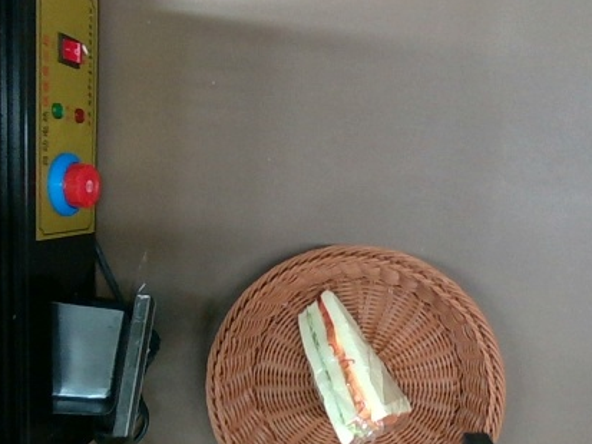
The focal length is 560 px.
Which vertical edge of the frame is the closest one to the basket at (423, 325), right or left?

Right.

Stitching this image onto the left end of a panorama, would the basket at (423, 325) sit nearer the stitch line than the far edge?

Yes.

